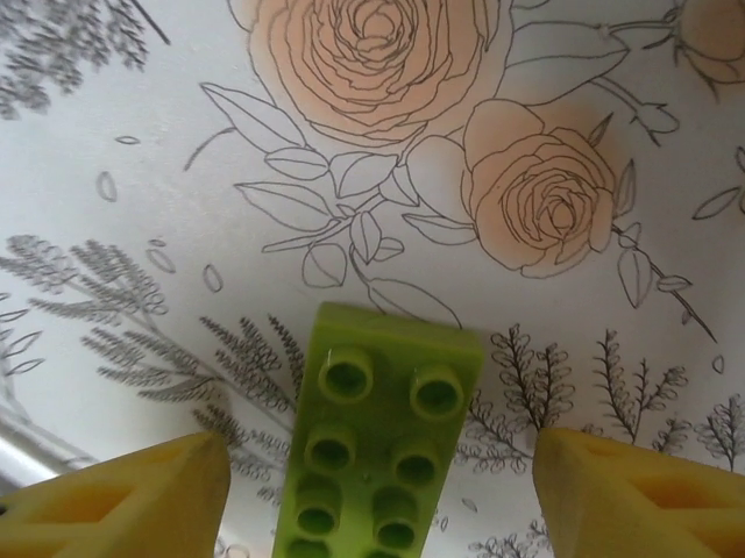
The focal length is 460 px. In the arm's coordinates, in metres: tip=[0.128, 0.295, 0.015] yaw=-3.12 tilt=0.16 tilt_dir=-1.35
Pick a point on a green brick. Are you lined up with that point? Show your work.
Green brick: at (384, 407)
Spot straight below the gripper: (381, 451)
Gap right in the picture ~ 0.000 m
Gap up in the picture ~ 0.014 m
Picture right, in the arm's axes = (cos(yaw), sin(yaw)) = (cos(-3.12), sin(-3.12)) = (-1.000, -0.022)
Picture up, in the arm's axes = (-sin(yaw), cos(yaw)) = (0.022, -1.000)
Move = gap right * picture right + gap up * picture up = 0.000 * (-1.000, -0.022) + 0.014 * (0.022, -1.000) = (0.000, -0.014) m
Goal = tip + move = (0.128, 0.295) + (0.000, -0.014) = (0.128, 0.281) m
Distance to move = sqrt(0.000**2 + (-0.014)**2) = 0.014 m
Lined up (within 0.02 m)? 0.014 < 0.02, so yes
